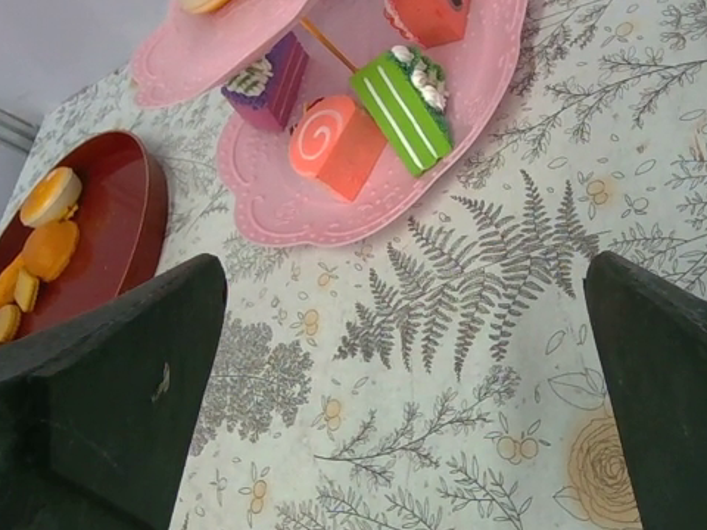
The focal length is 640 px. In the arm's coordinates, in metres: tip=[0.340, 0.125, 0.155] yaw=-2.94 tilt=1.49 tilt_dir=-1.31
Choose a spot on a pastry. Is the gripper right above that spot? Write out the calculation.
Pastry: at (261, 90)
Where the gripper would land: (632, 409)
Gap right in the picture ≈ -0.205 m
Gap up in the picture ≈ 0.247 m
Picture right, in the arm's axes = (cos(yaw), sin(yaw)) = (cos(-2.94), sin(-2.94)) = (-0.980, -0.200)
Picture up, in the arm's axes = (-sin(yaw), cos(yaw)) = (0.200, -0.980)
Move = gap right × picture right + gap up × picture up = -0.205 × (-0.980, -0.200) + 0.247 × (0.200, -0.980) = (0.250, -0.201) m
Target = tip + move = (0.340, 0.125) + (0.250, -0.201) = (0.590, -0.076) m
Distance to move = √(0.250² + (-0.201)²) = 0.321 m
Lined up (within 0.02 m)? 0.321 ≥ 0.02, so no
